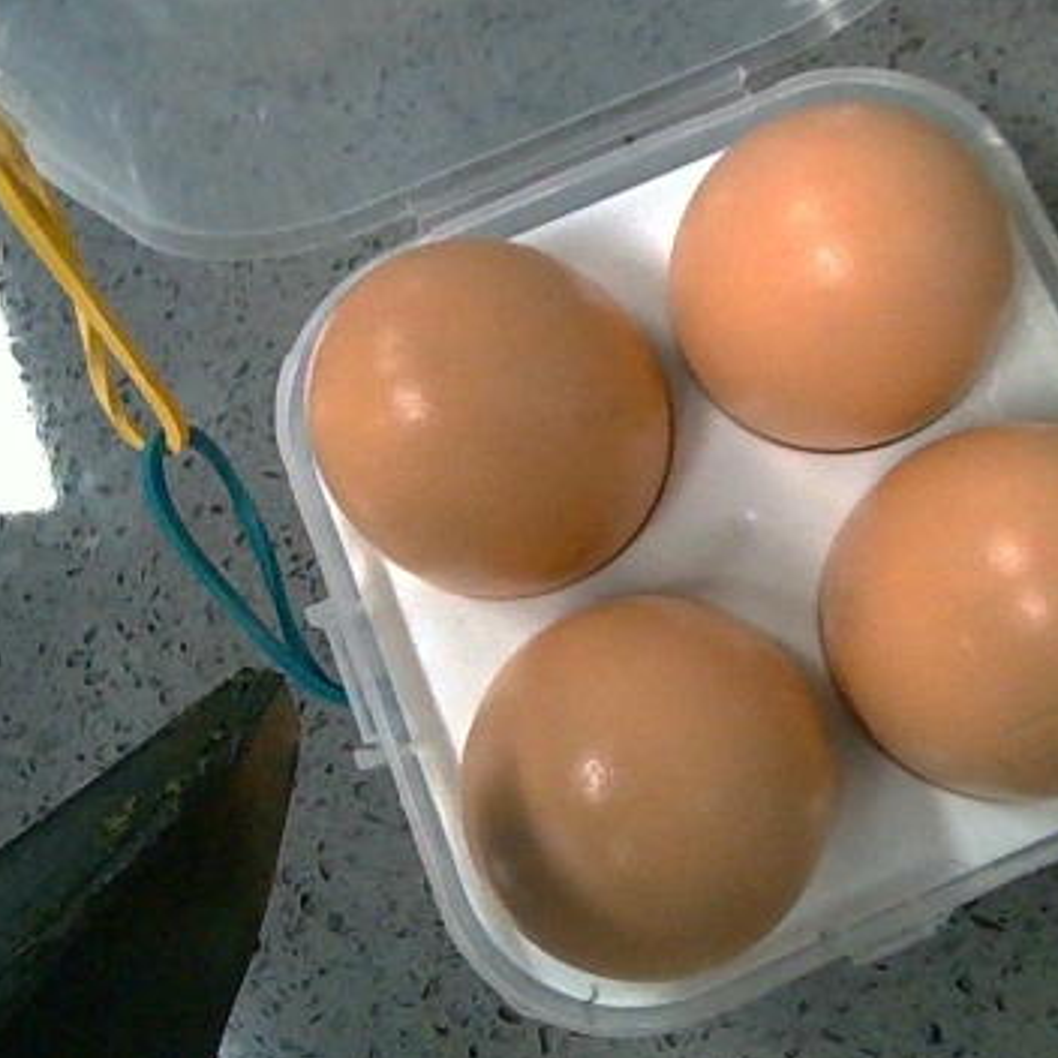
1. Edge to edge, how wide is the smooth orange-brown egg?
Roughly 4.0 centimeters.
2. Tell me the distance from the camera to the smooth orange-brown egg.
Roughly 11.8 centimeters.
